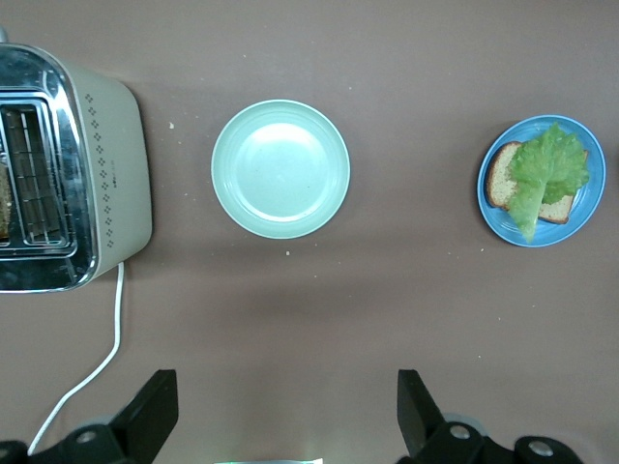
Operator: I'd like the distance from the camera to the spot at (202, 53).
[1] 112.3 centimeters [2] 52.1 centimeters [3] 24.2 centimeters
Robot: 2
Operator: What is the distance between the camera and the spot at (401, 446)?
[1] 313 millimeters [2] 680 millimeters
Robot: 2
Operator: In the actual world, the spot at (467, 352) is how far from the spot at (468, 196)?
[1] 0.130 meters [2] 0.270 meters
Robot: 2
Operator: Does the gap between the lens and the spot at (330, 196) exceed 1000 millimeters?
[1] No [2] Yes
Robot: 1
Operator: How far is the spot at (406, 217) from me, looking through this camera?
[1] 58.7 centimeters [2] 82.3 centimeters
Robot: 1
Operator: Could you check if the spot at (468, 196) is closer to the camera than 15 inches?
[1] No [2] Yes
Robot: 1
